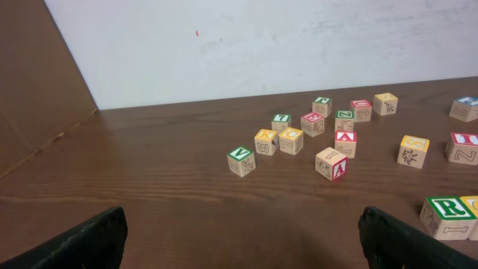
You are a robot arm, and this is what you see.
Laterally, the wooden cube at (447, 217) lies away from the gripper tips by 196 mm right.
In the pointing direction, the distance still to close between the jaws and the wooden cube at (447, 217) is 100 mm.
